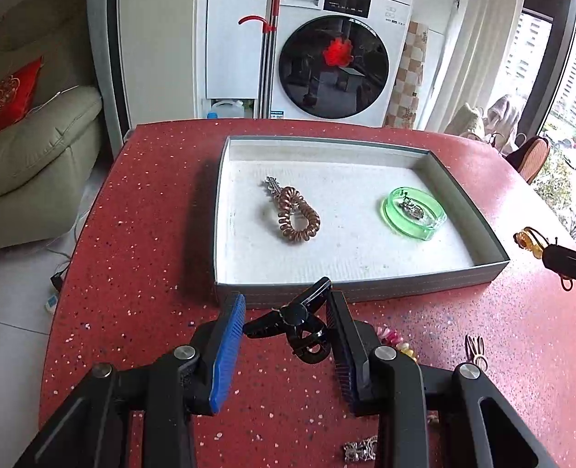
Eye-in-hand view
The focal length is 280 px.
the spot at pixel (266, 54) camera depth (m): 0.846
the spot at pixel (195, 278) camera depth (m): 0.231
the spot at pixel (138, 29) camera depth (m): 0.622
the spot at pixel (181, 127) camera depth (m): 0.413
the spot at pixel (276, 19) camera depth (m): 0.755
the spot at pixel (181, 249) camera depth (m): 0.251
